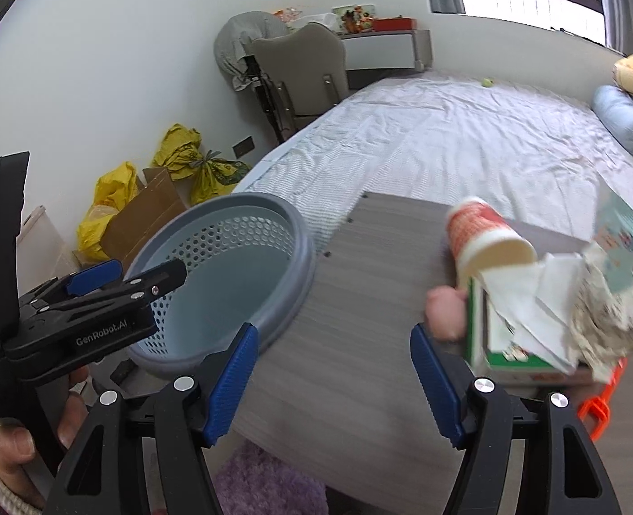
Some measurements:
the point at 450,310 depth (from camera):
0.188 meters
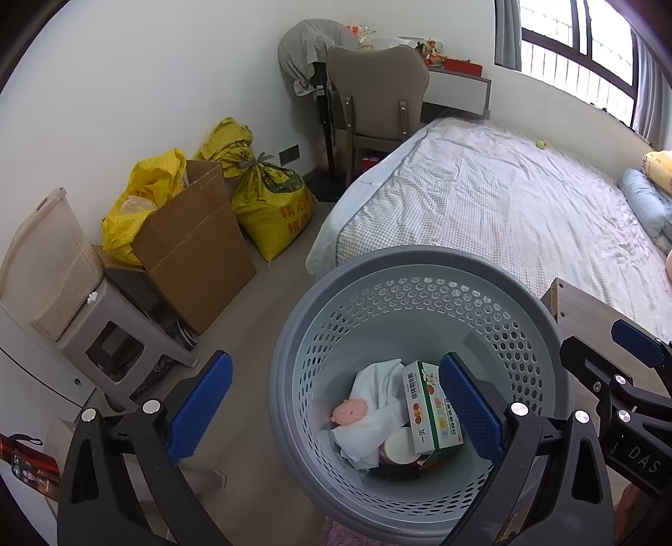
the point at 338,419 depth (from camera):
0.313 meters
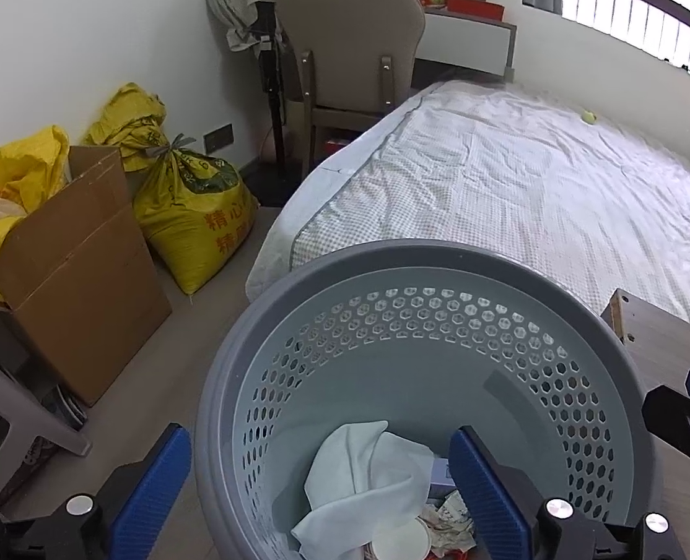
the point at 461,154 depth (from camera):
0.667 meters
